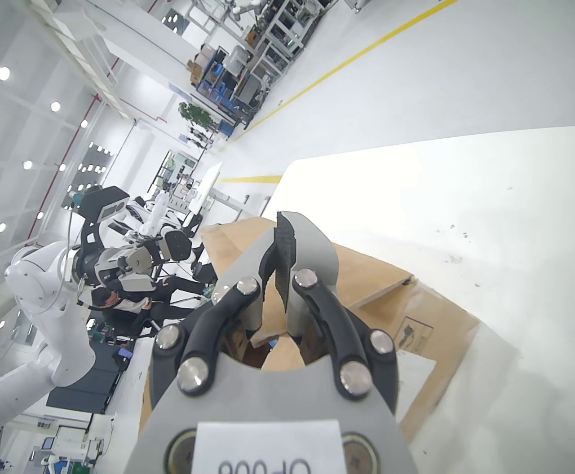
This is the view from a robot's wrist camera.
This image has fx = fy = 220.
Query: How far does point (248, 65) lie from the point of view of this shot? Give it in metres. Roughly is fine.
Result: 4.4
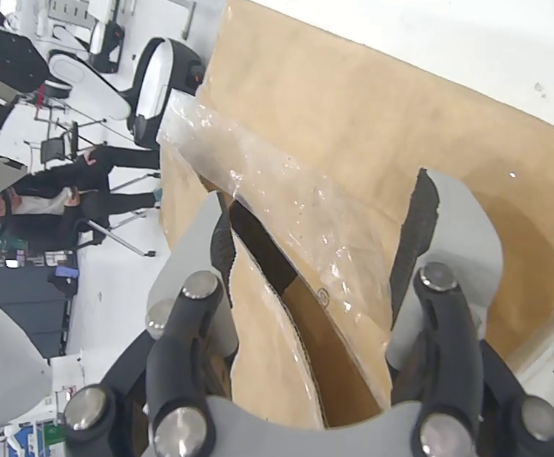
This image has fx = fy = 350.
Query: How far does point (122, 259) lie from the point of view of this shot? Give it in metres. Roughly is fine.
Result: 3.6
